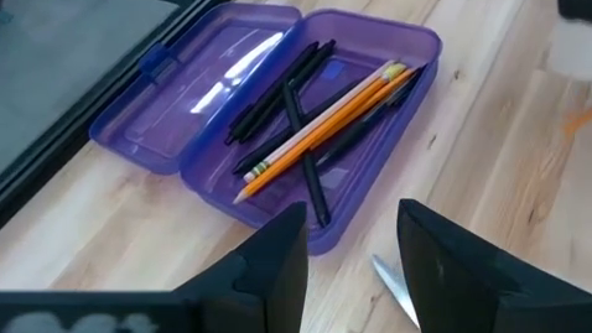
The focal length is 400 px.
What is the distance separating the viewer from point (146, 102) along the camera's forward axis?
42.3cm

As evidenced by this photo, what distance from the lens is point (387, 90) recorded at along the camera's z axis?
34.2cm

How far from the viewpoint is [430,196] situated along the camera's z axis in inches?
11.37

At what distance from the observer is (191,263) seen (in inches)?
12.13

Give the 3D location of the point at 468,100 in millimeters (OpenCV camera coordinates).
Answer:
(145, -55, 326)

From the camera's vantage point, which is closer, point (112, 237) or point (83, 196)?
point (112, 237)

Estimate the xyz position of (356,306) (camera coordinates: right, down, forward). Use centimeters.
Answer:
(3.9, 9.0, 26.0)

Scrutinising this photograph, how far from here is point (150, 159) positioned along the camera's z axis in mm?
364

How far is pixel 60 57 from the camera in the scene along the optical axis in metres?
2.134

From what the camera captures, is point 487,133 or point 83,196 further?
point 83,196

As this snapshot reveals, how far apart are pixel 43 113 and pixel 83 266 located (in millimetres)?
1875

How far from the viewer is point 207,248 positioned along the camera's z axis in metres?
0.312

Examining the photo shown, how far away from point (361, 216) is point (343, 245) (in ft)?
0.085

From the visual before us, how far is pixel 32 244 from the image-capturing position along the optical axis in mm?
356

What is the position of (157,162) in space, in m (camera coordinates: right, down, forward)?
(-0.119, -0.004, 0.356)

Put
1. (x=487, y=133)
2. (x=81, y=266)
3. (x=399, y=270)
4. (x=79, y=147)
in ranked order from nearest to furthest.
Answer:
(x=399, y=270), (x=487, y=133), (x=81, y=266), (x=79, y=147)

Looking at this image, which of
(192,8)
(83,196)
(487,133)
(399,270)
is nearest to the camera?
(399,270)

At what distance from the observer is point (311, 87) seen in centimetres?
37.6

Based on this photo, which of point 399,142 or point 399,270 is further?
point 399,142

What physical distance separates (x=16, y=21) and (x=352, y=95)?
2.867 m

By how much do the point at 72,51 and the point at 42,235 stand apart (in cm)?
212.5

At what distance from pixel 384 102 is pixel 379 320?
176 millimetres

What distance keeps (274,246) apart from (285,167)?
24.6cm
